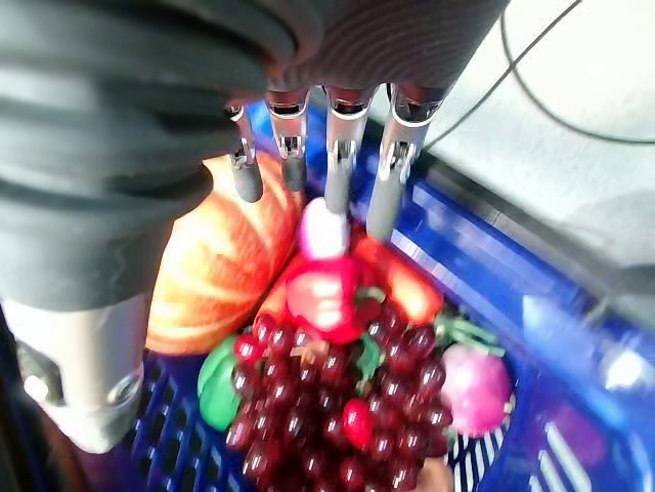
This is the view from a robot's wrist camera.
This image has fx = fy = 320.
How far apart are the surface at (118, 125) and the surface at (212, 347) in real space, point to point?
About 30.8 cm.
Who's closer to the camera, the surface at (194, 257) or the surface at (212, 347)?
The surface at (194, 257) is closer to the camera.
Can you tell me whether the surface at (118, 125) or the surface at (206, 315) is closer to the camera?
That would be the surface at (118, 125).
